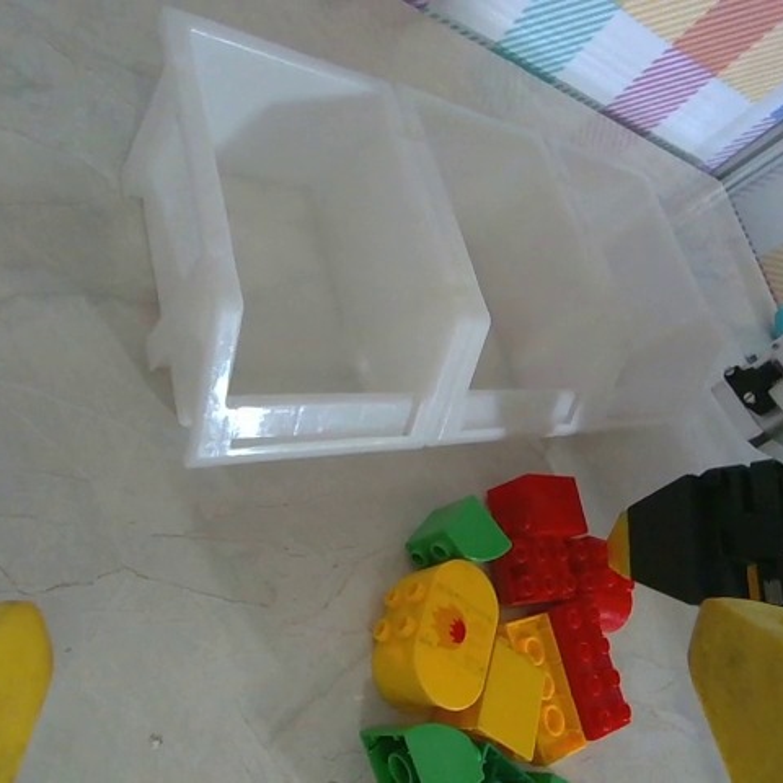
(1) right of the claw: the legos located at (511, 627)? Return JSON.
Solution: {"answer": true}
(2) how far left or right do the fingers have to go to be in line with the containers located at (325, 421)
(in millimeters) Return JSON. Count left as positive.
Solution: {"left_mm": 16}
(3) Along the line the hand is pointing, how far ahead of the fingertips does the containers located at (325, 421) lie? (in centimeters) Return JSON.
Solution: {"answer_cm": 16.6}
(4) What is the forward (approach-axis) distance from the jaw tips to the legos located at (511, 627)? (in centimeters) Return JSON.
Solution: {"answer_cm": 16.3}
